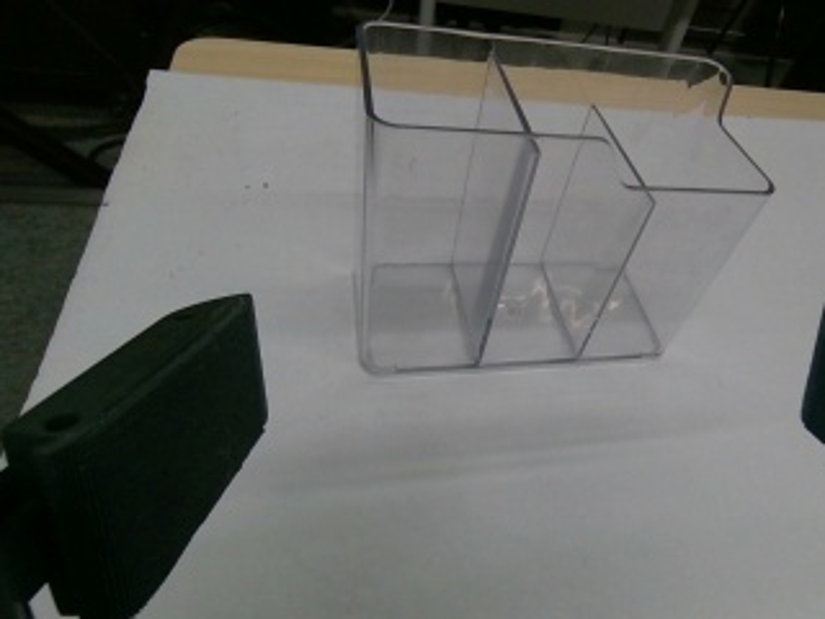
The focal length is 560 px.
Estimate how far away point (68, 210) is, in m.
1.03
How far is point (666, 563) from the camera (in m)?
0.18
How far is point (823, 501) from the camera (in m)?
0.21
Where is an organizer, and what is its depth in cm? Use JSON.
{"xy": [563, 194], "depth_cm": 15.7}
